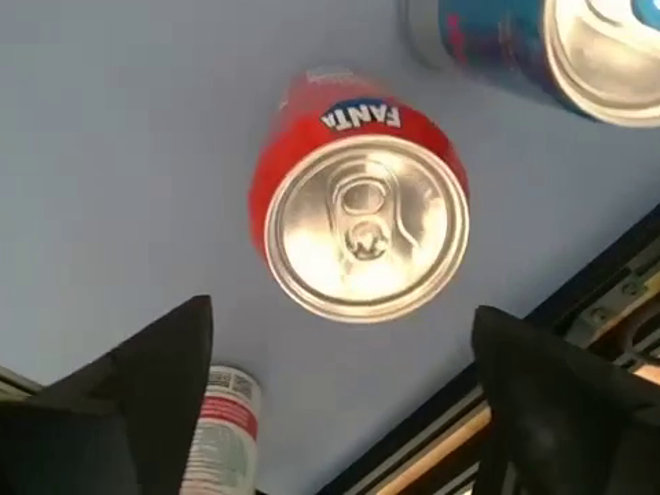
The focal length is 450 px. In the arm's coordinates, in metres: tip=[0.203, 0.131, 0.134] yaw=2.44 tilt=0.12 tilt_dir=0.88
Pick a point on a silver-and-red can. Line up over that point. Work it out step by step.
Silver-and-red can: pixel (359, 198)
Going straight down, the gripper lands at: (346, 296)
Gap right in the picture ≈ 0.002 m
Gap up in the picture ≈ 0.027 m
Picture right, in the arm's axes = (cos(yaw), sin(yaw)) = (cos(2.44), sin(2.44)) = (-0.764, 0.645)
Picture up, in the arm's axes = (-sin(yaw), cos(yaw)) = (-0.645, -0.764)
Move = gap right × picture right + gap up × picture up = 0.002 × (-0.764, 0.645) + 0.027 × (-0.645, -0.764) = (-0.019, -0.019) m
Target = tip + move = (0.203, 0.131) + (-0.019, -0.019) = (0.184, 0.112) m
Distance to move = √((-0.019)² + (-0.019)²) = 0.027 m
Lined up already (within 0.02 m)? 0.027 ≥ 0.02, so no
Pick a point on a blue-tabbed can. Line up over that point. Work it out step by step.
Blue-tabbed can: pixel (634, 61)
Going straight down, the gripper lands at: (346, 296)
Gap right in the picture ≈ 0.055 m
Gap up in the picture ≈ 0.060 m
Picture right, in the arm's axes = (cos(yaw), sin(yaw)) = (cos(2.44), sin(2.44)) = (-0.764, 0.645)
Picture up, in the arm's axes = (-sin(yaw), cos(yaw)) = (-0.645, -0.764)
Move = gap right × picture right + gap up × picture up = 0.055 × (-0.764, 0.645) + 0.060 × (-0.645, -0.764) = (-0.081, -0.010) m
Target = tip + move = (0.203, 0.131) + (-0.081, -0.010) = (0.122, 0.121) m
Distance to move = √((-0.081)² + (-0.010)²) = 0.082 m
Lined up already (within 0.02 m)? 0.082 ≥ 0.02, so no
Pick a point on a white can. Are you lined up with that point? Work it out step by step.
White can: pixel (222, 465)
Going straight down, the gripper lands at: (346, 296)
Gap right in the picture ≈ -0.057 m
Gap up in the picture ≈ -0.150 m
Picture right, in the arm's axes = (cos(yaw), sin(yaw)) = (cos(2.44), sin(2.44)) = (-0.764, 0.645)
Picture up, in the arm's axes = (-sin(yaw), cos(yaw)) = (-0.645, -0.764)
Move = gap right × picture right + gap up × picture up = -0.057 × (-0.764, 0.645) + (-0.150) × (-0.645, -0.764) = (0.140, 0.078) m
Target = tip + move = (0.203, 0.131) + (0.140, 0.078) = (0.343, 0.209) m
Distance to move = √(0.140² + 0.078²) = 0.160 m
Lined up (within 0.02 m)? 0.160 ≥ 0.02, so no
